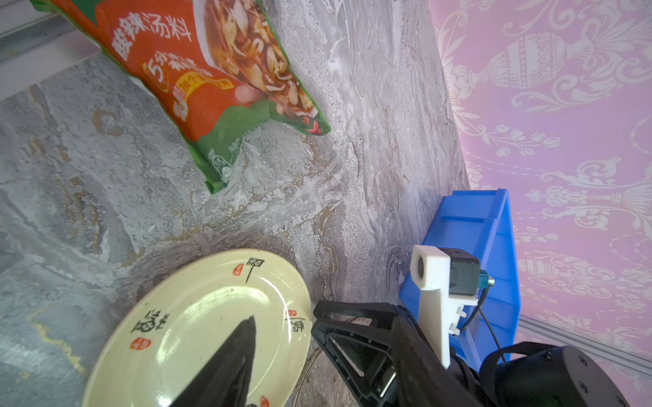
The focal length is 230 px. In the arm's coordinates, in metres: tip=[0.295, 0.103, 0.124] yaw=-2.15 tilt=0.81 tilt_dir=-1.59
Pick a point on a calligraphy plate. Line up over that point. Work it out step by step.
Calligraphy plate: at (236, 284)
Spot straight below the gripper: (230, 265)
Offset right in the picture ≈ 0.008 m
Offset up in the picture ≈ -0.019 m
Picture right, in the arm's axes = (cos(yaw), sin(yaw)) = (cos(-2.15), sin(-2.15)) = (-0.547, -0.837)
Picture up, in the arm's axes = (-sin(yaw), cos(yaw)) = (0.837, -0.547)
Move = offset right × picture right + offset up × picture up = 0.008 × (-0.547, -0.837) + (-0.019) × (0.837, -0.547) = (-0.020, 0.004) m
Goal = tip + move = (0.295, 0.103) + (-0.020, 0.004) = (0.275, 0.107) m
Distance to move = √((-0.020)² + 0.004²) = 0.02040 m
Already lined up (within 0.02 m)? 0.02040 ≥ 0.02, so no
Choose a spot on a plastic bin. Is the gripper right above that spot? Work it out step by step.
Plastic bin: at (472, 224)
Spot straight below the gripper: (230, 265)
Offset right in the picture ≈ 0.356 m
Offset up in the picture ≈ -0.005 m (as if seen from straight overhead; perspective puts the point's pixel above the landing spot)
Picture right, in the arm's axes = (cos(yaw), sin(yaw)) = (cos(-2.15), sin(-2.15)) = (-0.547, -0.837)
Picture up, in the arm's axes = (-sin(yaw), cos(yaw)) = (0.837, -0.547)
Move = offset right × picture right + offset up × picture up = 0.356 × (-0.547, -0.837) + (-0.005) × (0.837, -0.547) = (-0.199, -0.295) m
Goal = tip + move = (0.295, 0.103) + (-0.199, -0.295) = (0.096, -0.192) m
Distance to move = √((-0.199)² + (-0.295)²) = 0.356 m
Lined up (within 0.02 m)? 0.356 ≥ 0.02, so no
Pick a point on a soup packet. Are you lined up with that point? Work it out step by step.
Soup packet: at (202, 53)
Spot straight below the gripper: (230, 265)
Offset right in the picture ≈ -0.022 m
Offset up in the picture ≈ 0.124 m
Picture right, in the arm's axes = (cos(yaw), sin(yaw)) = (cos(-2.15), sin(-2.15)) = (-0.547, -0.837)
Picture up, in the arm's axes = (-sin(yaw), cos(yaw)) = (0.837, -0.547)
Move = offset right × picture right + offset up × picture up = -0.022 × (-0.547, -0.837) + 0.124 × (0.837, -0.547) = (0.116, -0.049) m
Goal = tip + move = (0.295, 0.103) + (0.116, -0.049) = (0.411, 0.054) m
Distance to move = √(0.116² + (-0.049)²) = 0.126 m
Lined up (within 0.02 m)? 0.126 ≥ 0.02, so no
